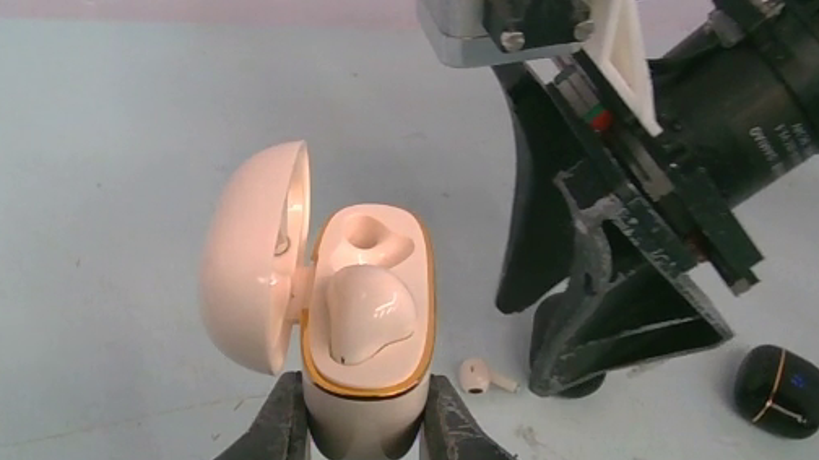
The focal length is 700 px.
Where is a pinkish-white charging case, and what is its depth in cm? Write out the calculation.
Position in the image: (355, 293)
Edges: (224, 190), (426, 392)
Apparent size = √((426 - 224)² + (392 - 190)²) = 286 px
Real size ≈ 4.8 cm
Distance = focal length × real size / apparent size = 700 × 4.8 / 286 = 11.7 cm
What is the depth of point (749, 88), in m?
0.211
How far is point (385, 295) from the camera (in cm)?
11.5
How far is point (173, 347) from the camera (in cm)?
34.1
